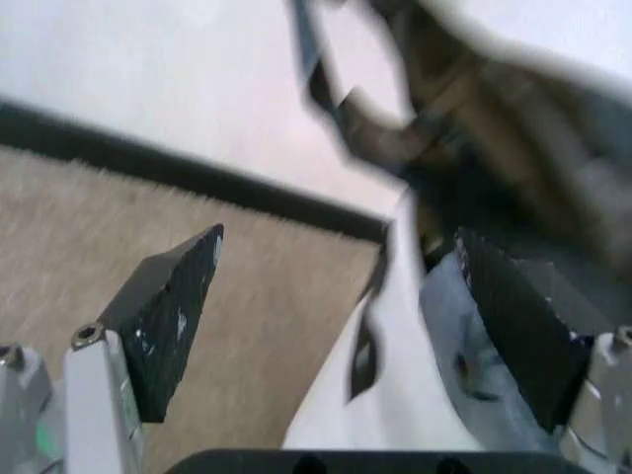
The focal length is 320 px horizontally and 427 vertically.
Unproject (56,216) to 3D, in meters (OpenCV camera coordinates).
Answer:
(-0.319, -0.020, 0.390)

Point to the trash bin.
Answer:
(400, 396)

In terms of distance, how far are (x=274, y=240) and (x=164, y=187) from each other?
0.604ft

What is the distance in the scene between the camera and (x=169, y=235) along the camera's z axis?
45.7cm

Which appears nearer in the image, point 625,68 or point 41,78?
point 41,78

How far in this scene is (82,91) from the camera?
39.6 cm

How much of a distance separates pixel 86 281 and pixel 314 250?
0.346 meters

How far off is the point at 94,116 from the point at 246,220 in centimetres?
23.8

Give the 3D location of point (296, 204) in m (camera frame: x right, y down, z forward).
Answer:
(-0.030, -0.045, 0.569)

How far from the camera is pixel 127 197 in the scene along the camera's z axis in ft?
1.488

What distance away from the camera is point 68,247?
0.379 m

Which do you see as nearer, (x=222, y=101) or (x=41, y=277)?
(x=41, y=277)

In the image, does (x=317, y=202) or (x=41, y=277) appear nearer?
(x=41, y=277)

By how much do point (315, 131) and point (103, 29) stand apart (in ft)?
0.942

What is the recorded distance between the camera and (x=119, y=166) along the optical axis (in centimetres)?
45.5

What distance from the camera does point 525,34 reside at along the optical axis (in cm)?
47.5

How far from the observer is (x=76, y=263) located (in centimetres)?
37.3

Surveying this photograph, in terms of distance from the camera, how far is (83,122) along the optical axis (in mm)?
416
